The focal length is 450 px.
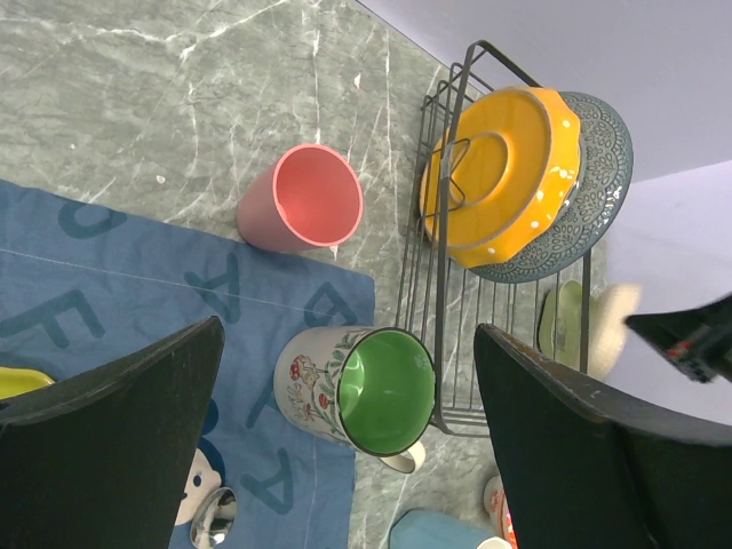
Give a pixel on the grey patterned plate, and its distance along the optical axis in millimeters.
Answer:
(606, 150), 406 millimeters

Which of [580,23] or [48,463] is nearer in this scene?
[48,463]

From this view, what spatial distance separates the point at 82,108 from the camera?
339 mm

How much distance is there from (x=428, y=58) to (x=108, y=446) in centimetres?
60.7

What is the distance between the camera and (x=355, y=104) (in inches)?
19.75

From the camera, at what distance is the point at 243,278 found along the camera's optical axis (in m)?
0.401

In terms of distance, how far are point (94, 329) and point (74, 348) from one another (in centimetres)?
1.7

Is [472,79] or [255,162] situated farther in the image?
[472,79]

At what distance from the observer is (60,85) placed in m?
0.331

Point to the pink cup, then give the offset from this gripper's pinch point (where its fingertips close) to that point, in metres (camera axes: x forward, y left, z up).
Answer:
(303, 200), offset (0.252, 0.049, 0.086)

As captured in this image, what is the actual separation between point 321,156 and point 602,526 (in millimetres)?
318

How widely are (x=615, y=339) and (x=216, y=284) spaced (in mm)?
521

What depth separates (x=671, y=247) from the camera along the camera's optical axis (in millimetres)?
794

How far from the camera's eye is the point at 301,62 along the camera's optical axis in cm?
46.4

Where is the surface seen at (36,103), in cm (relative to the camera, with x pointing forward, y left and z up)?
(32.1, 23.8, 12.6)

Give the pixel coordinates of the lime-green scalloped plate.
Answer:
[13,383]

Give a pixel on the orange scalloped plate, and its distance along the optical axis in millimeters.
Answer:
(503, 160), 437 millimeters

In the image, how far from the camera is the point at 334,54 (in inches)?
19.32

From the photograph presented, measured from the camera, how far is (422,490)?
512 millimetres

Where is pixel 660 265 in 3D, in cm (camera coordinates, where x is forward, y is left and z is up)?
(80.3, -53.6, 2.1)
